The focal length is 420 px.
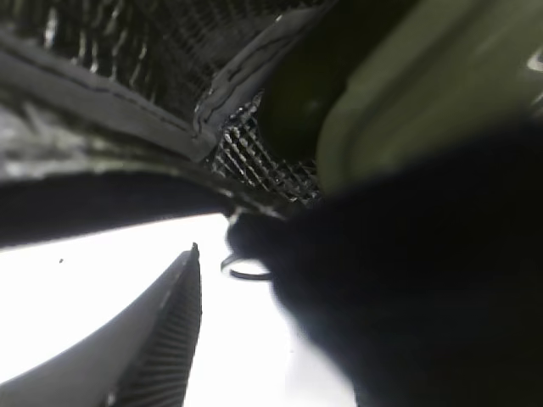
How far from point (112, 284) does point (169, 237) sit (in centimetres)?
3.7

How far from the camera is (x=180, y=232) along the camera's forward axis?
21.3 centimetres

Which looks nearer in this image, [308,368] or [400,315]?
[400,315]

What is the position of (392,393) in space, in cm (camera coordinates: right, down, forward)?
(2.2, 3.7, 7.7)

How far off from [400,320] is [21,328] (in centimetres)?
21.1

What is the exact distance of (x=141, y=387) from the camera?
6.8 centimetres

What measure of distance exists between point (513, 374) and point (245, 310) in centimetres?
13.5

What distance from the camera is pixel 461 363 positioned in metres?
0.066

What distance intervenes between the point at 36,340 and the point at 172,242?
8.4 centimetres

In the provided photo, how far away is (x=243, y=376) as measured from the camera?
17.7cm

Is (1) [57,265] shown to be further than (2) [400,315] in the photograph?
Yes

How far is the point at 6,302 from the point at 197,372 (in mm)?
120

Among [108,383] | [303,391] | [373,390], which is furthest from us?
[303,391]

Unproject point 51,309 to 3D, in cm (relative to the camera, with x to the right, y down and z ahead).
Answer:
(-11.5, 6.2, 21.7)

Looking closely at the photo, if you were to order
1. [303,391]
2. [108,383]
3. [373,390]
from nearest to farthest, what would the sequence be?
1. [108,383]
2. [373,390]
3. [303,391]

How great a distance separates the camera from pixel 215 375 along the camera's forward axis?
18.0cm

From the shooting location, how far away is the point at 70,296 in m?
0.216

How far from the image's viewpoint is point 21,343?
213 mm

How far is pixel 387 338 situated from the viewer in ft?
0.264

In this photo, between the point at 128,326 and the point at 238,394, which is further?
the point at 238,394

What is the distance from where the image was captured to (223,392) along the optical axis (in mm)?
177

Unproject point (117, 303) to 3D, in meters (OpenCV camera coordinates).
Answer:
(-0.077, 0.057, 0.208)
